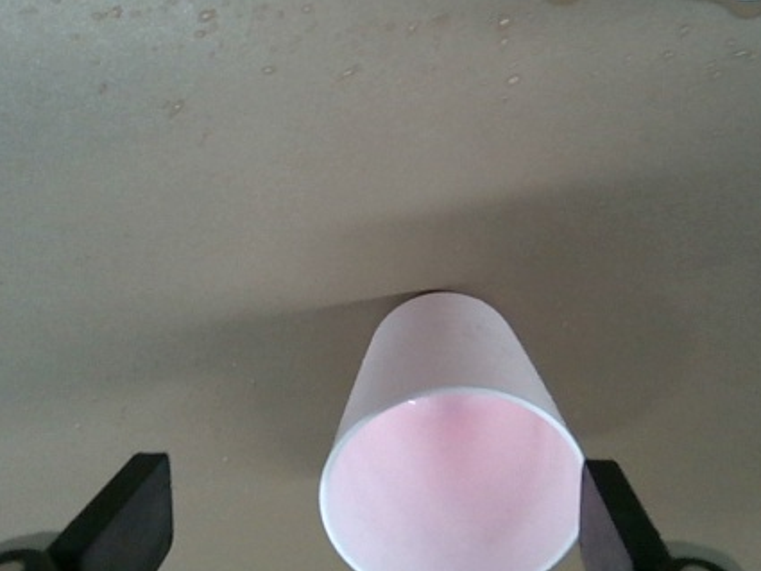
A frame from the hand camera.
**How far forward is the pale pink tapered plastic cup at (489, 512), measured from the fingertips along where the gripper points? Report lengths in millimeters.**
67 mm

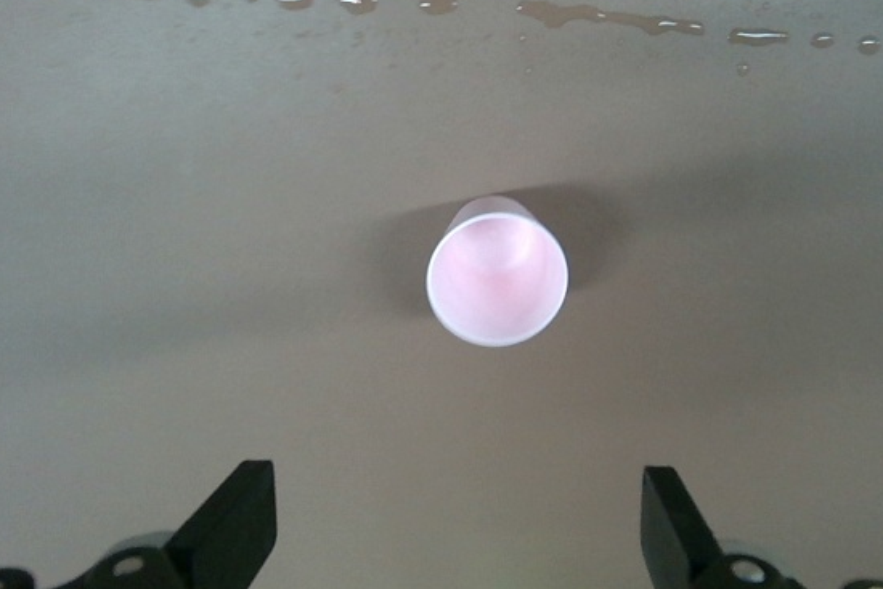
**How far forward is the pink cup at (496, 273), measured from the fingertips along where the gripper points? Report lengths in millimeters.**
263 mm

